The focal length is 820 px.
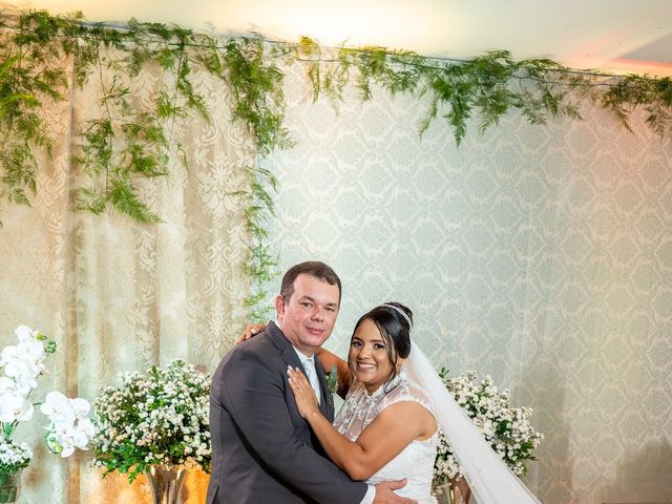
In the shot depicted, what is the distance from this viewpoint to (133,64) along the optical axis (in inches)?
181

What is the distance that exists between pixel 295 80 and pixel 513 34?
130 centimetres

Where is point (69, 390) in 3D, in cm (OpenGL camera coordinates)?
(-149, -77, -456)

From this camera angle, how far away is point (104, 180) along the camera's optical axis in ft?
15.0

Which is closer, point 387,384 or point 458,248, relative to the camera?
point 387,384

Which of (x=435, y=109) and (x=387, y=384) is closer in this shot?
(x=387, y=384)

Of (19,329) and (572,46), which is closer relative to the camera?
(19,329)

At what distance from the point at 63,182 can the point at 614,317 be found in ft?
12.0

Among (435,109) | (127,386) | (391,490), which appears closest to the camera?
(391,490)

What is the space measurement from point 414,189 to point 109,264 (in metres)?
1.91

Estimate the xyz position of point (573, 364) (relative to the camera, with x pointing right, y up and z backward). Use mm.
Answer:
(1593, -756, -5473)

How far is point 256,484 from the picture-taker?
287 cm

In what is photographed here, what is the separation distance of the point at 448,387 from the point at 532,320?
43.5 inches

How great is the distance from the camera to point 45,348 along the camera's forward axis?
3891 mm

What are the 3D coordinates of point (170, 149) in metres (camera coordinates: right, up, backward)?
(-0.95, 0.59, -4.70)

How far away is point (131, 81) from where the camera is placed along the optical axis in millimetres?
4613

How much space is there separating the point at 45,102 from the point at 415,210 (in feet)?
7.46

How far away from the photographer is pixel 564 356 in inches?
215

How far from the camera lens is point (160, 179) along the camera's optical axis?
466 centimetres

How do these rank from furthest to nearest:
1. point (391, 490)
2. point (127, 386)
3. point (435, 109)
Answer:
point (435, 109)
point (127, 386)
point (391, 490)

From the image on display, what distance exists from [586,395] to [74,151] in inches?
143

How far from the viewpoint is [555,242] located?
17.8 feet

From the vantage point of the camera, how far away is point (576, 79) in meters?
5.41
